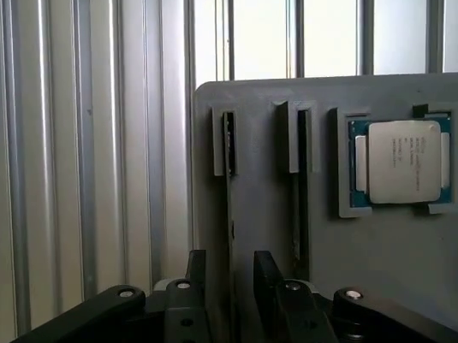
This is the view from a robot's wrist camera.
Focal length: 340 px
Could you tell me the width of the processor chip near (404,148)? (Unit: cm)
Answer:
3.8 centimeters
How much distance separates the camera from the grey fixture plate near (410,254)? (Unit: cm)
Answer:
18.6 centimeters
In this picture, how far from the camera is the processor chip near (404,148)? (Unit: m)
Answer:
0.170 meters
